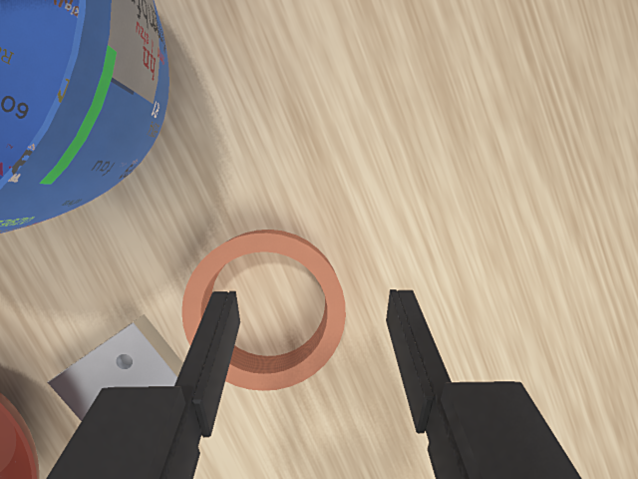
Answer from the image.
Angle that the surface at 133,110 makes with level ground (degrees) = 84
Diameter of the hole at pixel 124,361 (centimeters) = 1
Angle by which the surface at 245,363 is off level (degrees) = 90
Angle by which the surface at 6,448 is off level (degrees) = 0
